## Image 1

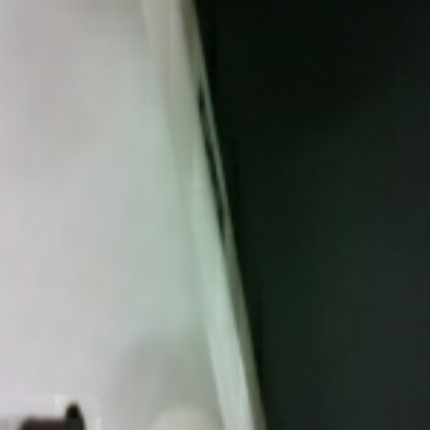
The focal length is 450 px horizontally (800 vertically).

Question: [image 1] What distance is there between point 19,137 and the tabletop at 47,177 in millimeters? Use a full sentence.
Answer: The real-world distance between point 19,137 and the tabletop at 47,177 is approximately 9 mm.

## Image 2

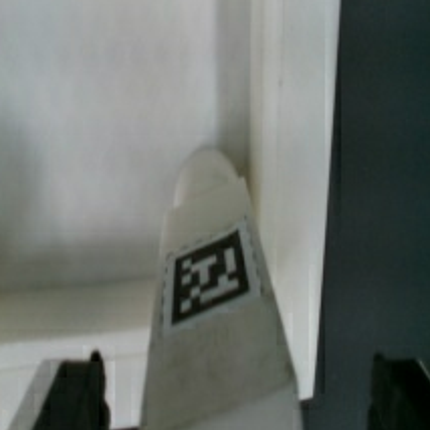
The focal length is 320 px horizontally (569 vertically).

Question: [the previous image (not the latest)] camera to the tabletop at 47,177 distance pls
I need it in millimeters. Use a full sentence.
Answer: The camera sees the tabletop at 47,177 at a depth of 124 mm.

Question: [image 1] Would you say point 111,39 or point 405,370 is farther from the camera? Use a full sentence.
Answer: Of point 111,39 and point 405,370, the one with the larger depth is point 405,370.

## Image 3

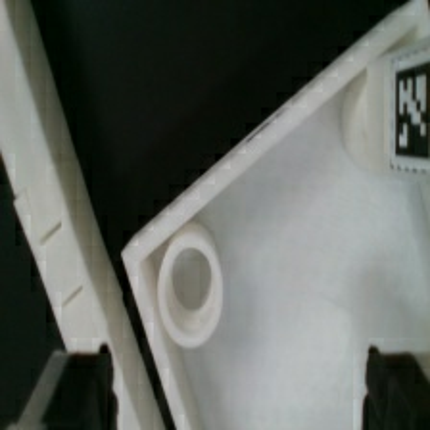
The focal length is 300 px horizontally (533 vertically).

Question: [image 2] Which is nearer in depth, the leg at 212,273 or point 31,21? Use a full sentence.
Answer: Between the leg at 212,273 and point 31,21, the lens is nearest to the leg at 212,273.

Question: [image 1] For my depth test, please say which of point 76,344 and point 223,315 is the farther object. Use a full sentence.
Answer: Measured from the camera, the farther of point 76,344 and point 223,315 is point 76,344.

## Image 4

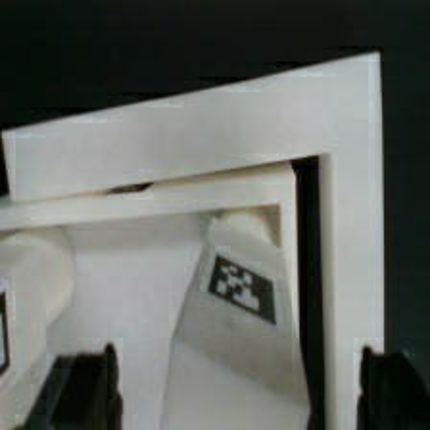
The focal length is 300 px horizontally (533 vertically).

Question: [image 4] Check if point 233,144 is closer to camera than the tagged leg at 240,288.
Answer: No

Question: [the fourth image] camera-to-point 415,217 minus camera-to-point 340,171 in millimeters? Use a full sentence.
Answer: How much farther point 415,217 is than point 340,171 from the camera: 23 mm.

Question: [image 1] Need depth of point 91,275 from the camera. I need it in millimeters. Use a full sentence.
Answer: Looking through the camera, point 91,275 is about 131 mm away.

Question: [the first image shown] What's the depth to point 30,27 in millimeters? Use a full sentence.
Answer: Point 30,27 sits 114 mm from the camera.

